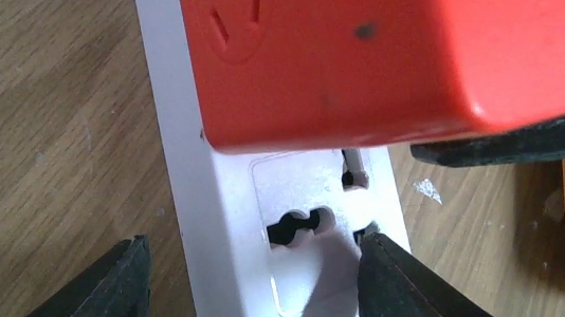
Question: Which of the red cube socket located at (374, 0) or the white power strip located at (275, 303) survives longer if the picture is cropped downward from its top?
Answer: the white power strip

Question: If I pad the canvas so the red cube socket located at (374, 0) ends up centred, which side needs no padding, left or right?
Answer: left

